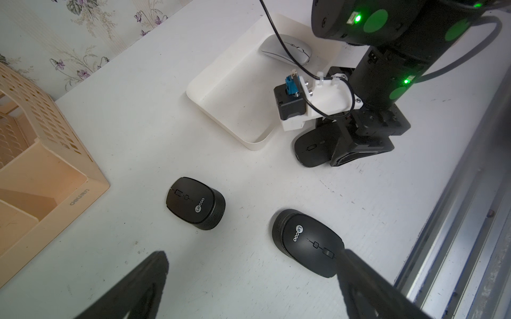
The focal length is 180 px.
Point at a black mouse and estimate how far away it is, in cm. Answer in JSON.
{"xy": [304, 238], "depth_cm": 23.4}
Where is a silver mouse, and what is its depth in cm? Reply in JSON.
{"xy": [299, 48], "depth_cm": 37.3}
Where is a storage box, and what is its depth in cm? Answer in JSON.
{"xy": [52, 178], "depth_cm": 29.2}
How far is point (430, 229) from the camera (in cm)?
25.1
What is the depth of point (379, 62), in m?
0.175
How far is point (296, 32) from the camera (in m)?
0.396
